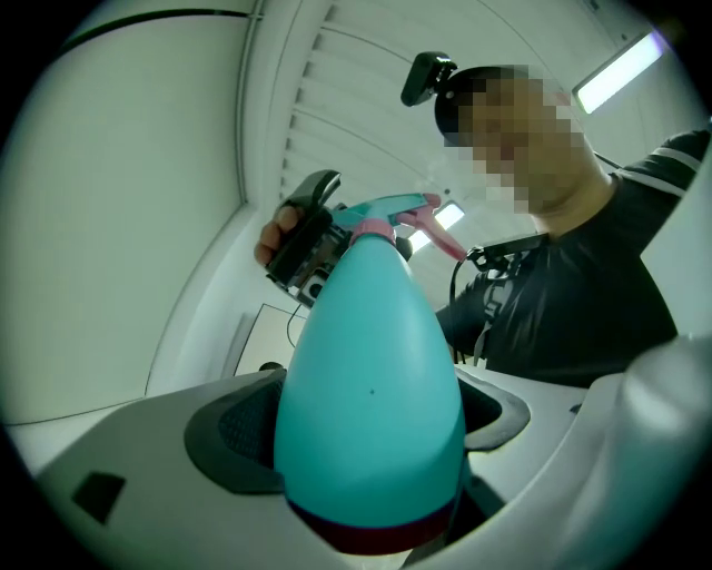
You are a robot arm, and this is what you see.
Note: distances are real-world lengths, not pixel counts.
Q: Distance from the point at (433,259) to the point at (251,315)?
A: Around 277 cm.
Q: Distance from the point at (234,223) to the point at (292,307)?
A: Around 144 cm.
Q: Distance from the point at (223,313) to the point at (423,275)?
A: Around 298 cm.
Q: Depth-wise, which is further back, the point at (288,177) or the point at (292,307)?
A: The farther one is the point at (292,307).
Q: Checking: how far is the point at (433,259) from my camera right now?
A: That's 235 cm.
